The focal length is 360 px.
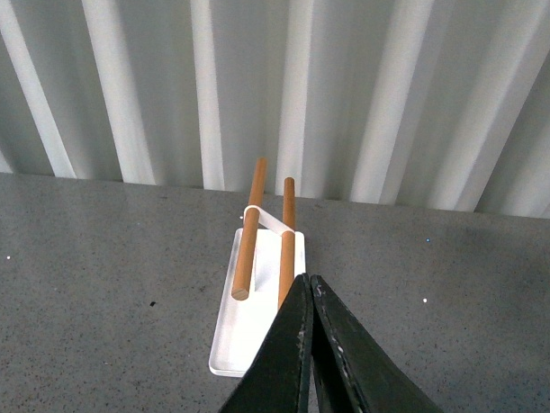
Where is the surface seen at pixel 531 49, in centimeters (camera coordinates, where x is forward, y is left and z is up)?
(51.0, -36.1, 22.1)

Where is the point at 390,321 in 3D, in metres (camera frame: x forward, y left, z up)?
(0.449, -0.145, -0.145)

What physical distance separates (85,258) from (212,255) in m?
0.185

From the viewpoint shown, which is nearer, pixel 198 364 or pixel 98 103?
pixel 198 364

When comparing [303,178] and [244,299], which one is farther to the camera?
[303,178]

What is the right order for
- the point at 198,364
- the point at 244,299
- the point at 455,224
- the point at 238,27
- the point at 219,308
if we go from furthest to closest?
the point at 455,224 > the point at 238,27 > the point at 219,308 > the point at 198,364 > the point at 244,299

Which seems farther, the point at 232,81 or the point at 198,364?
the point at 232,81

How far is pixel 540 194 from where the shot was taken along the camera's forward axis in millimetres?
647

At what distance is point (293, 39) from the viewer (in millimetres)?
527

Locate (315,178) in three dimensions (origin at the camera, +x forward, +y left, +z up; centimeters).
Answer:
(66.7, -7.4, 5.1)

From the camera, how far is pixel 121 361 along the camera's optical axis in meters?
0.382

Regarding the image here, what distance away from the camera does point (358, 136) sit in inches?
24.77

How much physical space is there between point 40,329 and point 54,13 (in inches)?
18.62

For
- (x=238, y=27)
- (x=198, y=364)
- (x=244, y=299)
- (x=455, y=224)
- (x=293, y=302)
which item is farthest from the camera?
(x=455, y=224)

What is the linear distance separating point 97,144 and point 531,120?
0.782m

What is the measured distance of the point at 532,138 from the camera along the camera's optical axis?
616 millimetres

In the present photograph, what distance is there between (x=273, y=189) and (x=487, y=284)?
1.278 feet

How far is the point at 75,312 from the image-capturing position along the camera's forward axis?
43.4 centimetres

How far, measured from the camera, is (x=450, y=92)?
58.8 cm

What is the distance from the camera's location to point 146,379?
365 millimetres

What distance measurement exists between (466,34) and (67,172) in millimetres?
735

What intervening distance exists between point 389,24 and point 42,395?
2.028 ft

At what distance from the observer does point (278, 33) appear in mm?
537
